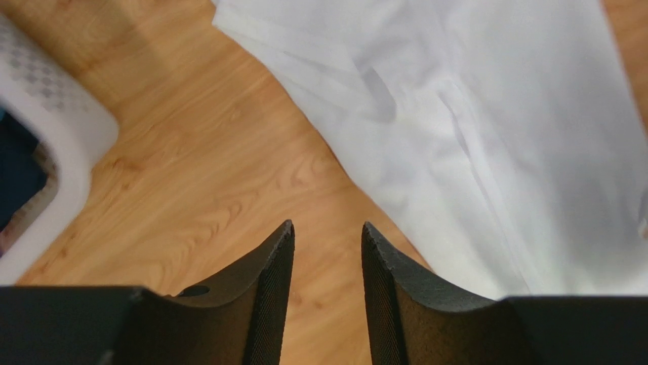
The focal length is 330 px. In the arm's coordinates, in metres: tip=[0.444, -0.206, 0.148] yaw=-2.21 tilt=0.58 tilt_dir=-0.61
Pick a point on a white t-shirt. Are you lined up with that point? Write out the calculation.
White t-shirt: pixel (486, 137)
Where the gripper would land: (331, 163)
Offset right in the picture ≈ 0.123 m
Offset up in the picture ≈ 0.024 m
Picture right, in the arm's axes = (cos(yaw), sin(yaw)) = (cos(-2.21), sin(-2.21)) = (-0.597, -0.803)
Picture up, in the arm's axes = (-sin(yaw), cos(yaw)) = (0.803, -0.597)
Move = offset right × picture right + offset up × picture up = 0.123 × (-0.597, -0.803) + 0.024 × (0.803, -0.597) = (-0.054, -0.113) m
Goal = tip + move = (0.444, -0.206) + (-0.054, -0.113) = (0.390, -0.319) m
Length of the move = √((-0.054)² + (-0.113)²) = 0.125 m
Lined up (within 0.02 m)? 0.125 ≥ 0.02, so no
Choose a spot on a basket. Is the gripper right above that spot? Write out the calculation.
Basket: pixel (53, 144)
Where the gripper would land: (331, 163)
Offset right in the picture ≈ -0.133 m
Offset up in the picture ≈ 0.033 m
Picture right, in the arm's axes = (cos(yaw), sin(yaw)) = (cos(-2.21), sin(-2.21)) = (-0.597, -0.803)
Picture up, in the arm's axes = (-sin(yaw), cos(yaw)) = (0.803, -0.597)
Move = offset right × picture right + offset up × picture up = -0.133 × (-0.597, -0.803) + 0.033 × (0.803, -0.597) = (0.106, 0.087) m
Goal = tip + move = (0.444, -0.206) + (0.106, 0.087) = (0.550, -0.119) m
Length of the move = √(0.106² + 0.087²) = 0.137 m
Lined up (within 0.02 m)? 0.137 ≥ 0.02, so no
